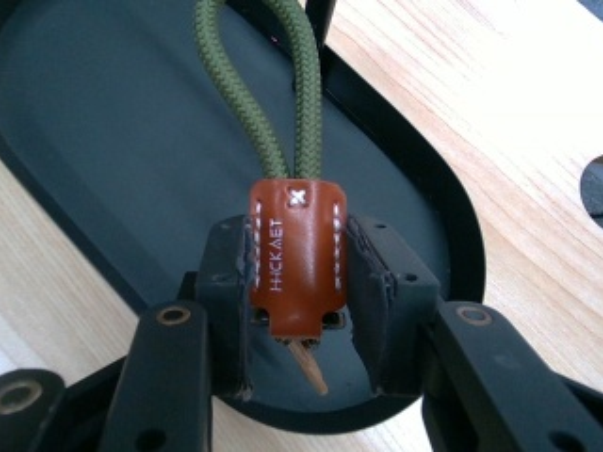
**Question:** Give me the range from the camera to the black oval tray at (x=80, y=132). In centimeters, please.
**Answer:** 21.1 cm

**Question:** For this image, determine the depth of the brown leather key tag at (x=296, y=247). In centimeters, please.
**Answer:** 9.6 cm

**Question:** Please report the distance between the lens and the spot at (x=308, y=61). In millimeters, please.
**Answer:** 109 mm

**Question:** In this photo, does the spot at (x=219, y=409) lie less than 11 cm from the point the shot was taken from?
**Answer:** no

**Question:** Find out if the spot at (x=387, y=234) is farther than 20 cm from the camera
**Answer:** no

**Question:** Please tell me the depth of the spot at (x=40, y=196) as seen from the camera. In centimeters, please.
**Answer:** 20.2 cm

